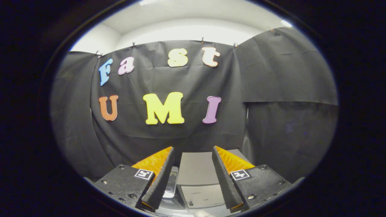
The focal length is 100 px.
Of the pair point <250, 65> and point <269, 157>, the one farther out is point <250, 65>.
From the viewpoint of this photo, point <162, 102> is 801 mm away.
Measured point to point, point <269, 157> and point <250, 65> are 917 mm apart.
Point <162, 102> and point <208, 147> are 698 mm apart.
